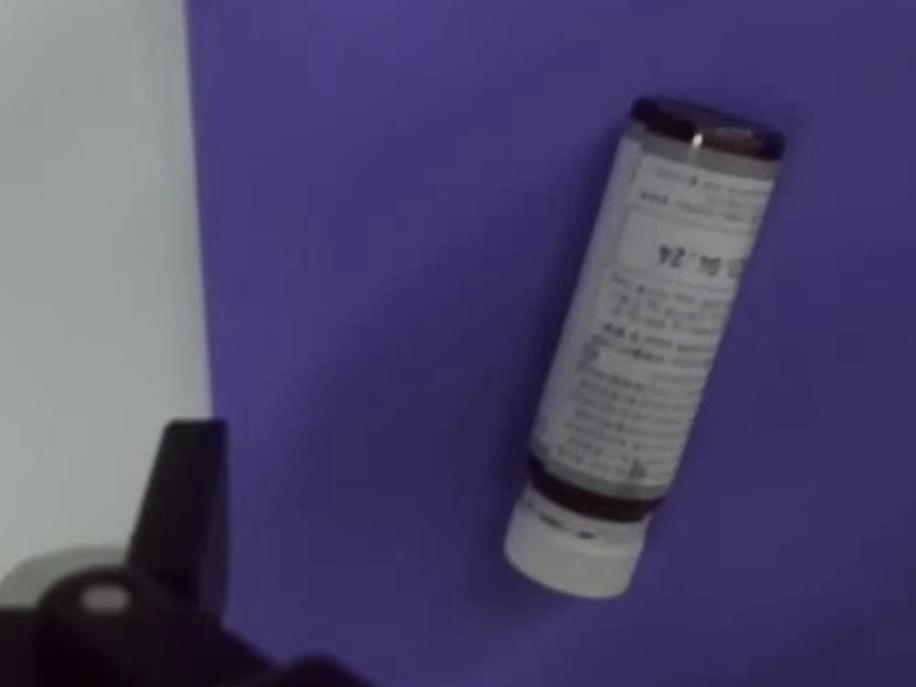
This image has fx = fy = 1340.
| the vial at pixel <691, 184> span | 3 inches |
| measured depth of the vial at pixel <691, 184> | 8 inches |
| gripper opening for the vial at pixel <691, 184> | 1 inch |
